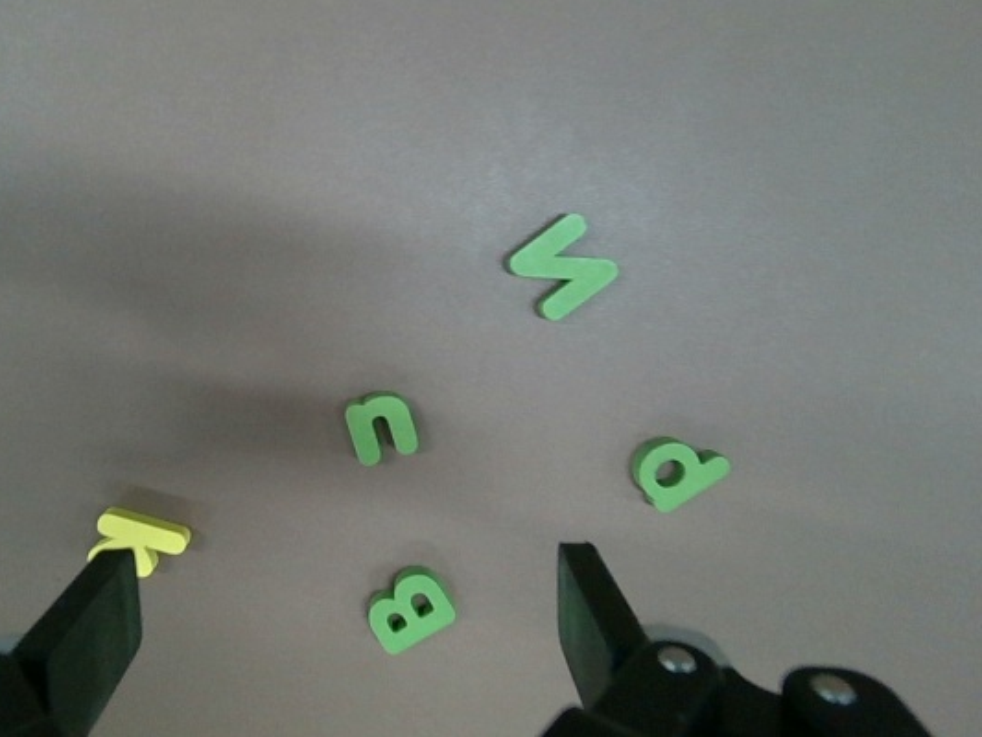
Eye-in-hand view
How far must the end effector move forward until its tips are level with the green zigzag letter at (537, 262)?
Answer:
10.3 centimeters
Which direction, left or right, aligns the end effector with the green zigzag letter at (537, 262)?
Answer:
Right
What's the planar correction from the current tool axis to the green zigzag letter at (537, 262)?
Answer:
Right 6.3 centimeters, then up 6.1 centimeters
